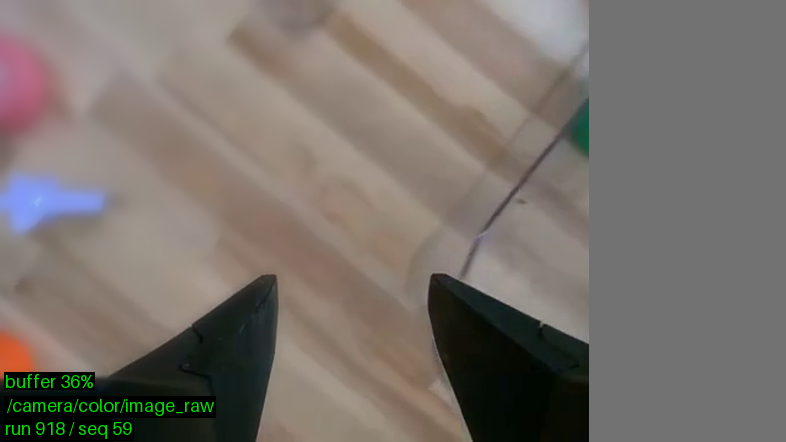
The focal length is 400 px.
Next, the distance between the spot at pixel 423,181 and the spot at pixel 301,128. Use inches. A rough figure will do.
3

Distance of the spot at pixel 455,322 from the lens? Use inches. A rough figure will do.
3

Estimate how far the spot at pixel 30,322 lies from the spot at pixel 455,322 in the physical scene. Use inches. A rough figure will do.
11

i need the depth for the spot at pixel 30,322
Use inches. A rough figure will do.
11

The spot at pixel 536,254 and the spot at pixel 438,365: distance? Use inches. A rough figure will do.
4

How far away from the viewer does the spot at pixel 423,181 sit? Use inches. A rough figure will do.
10

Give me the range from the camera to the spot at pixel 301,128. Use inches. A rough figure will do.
10

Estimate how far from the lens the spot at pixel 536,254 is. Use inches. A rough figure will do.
10

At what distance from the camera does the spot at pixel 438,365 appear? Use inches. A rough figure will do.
10

